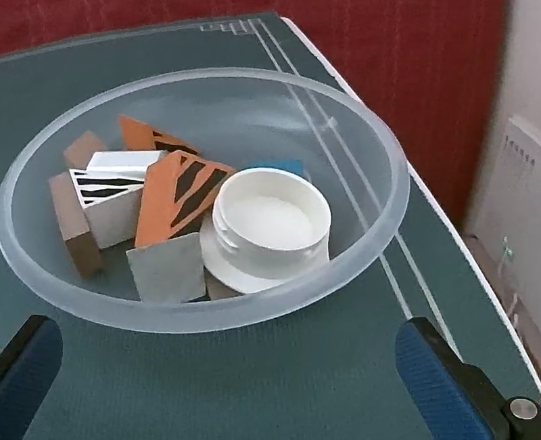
Which is further off, the surface at column 269, row 415 or the surface at column 97, row 5? -> Probably the surface at column 97, row 5.
Which is the more faraway one, the surface at column 328, row 36 or the surface at column 500, row 101? -> The surface at column 500, row 101 lies farther out.
Tell me if the surface at column 471, row 411 is farther away than the surface at column 358, row 68. -> no
Please report the distance between the lens and the surface at column 57, row 58. Answer in centimeters. -> It's roughly 46.4 cm from the lens.
dist the surface at column 97, row 5 to the surface at column 500, row 101 (centimeters)? -> About 83.2 cm.
How far does the surface at column 269, row 415 sit from the surface at column 328, row 36 (centimeters)? -> Best guess: 64.3 cm.
Distance, the surface at column 57, row 58 to the surface at column 358, row 68 (centimeters)? -> Approximately 50.3 cm.
